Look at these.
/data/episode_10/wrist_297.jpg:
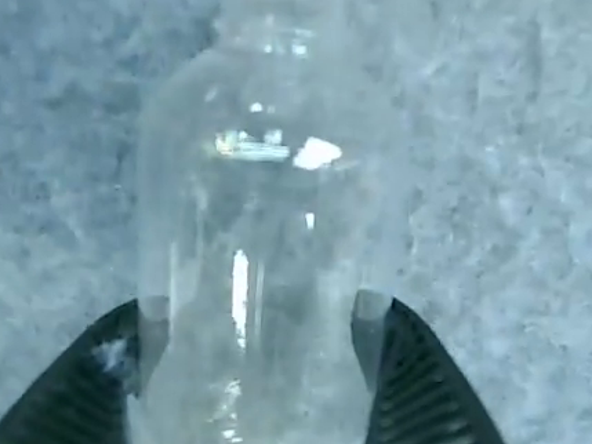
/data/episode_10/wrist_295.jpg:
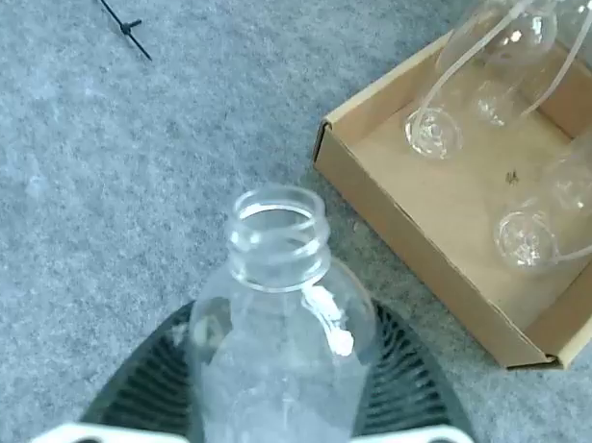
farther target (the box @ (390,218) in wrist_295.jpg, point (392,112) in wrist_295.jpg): Point (392,112) in wrist_295.jpg.
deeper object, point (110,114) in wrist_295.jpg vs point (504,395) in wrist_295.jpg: Point (110,114) in wrist_295.jpg.
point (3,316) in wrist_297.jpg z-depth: 137 mm.
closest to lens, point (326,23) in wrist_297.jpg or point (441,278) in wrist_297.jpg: Point (326,23) in wrist_297.jpg.
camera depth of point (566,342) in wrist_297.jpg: 143 mm.
